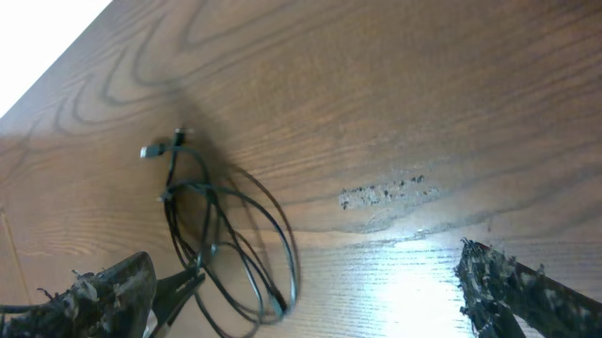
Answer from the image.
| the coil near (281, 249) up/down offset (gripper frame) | Down by 0.14 m. |
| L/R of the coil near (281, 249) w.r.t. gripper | Left. |
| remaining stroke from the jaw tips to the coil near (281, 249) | 0.18 m. |
